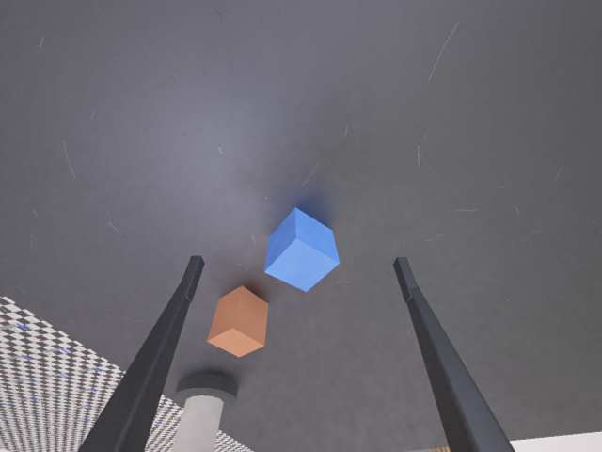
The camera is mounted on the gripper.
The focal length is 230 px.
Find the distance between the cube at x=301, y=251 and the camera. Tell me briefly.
150mm, roughly.

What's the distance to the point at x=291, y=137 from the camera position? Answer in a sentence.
That's 143mm.

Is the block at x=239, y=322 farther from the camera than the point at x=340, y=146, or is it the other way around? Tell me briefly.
Probably the block at x=239, y=322.

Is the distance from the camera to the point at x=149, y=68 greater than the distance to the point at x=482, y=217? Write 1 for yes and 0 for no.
0

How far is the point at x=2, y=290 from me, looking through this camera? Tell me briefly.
Looks like 215mm.

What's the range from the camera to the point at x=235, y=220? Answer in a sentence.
I'd say 178mm.

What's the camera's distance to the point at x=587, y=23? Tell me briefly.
116mm, roughly.

